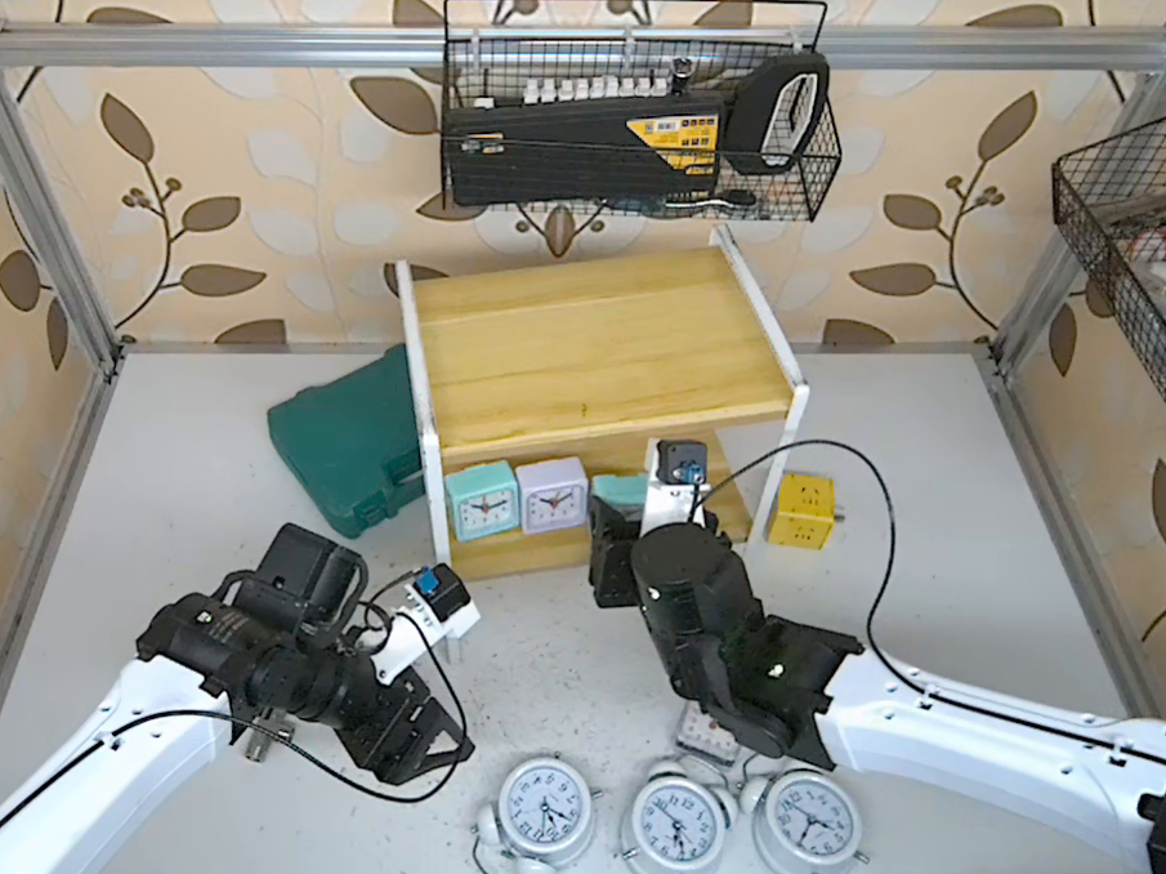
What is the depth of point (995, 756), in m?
0.506
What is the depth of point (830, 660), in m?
0.606
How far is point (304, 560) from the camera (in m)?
0.632
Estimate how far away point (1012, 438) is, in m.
1.164
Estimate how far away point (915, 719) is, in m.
0.542
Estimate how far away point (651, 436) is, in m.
0.725
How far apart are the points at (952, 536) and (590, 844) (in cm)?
53.7
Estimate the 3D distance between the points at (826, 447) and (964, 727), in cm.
21.3
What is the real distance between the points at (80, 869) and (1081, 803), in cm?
49.2
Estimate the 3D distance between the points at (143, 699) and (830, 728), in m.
0.397
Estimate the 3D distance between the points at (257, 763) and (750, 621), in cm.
50.6
